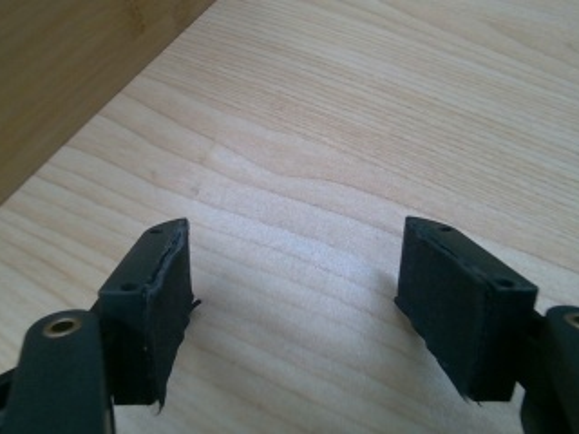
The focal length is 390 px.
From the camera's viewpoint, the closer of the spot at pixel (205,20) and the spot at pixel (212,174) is the spot at pixel (212,174).
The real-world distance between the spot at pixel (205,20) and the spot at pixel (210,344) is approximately 14.2 centimetres.
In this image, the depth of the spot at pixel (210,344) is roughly 10.2 centimetres.
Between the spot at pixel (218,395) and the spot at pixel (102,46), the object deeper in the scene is the spot at pixel (102,46).
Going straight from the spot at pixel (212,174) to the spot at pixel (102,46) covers 6.2 centimetres.
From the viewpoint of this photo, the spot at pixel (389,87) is 15.3 centimetres away.
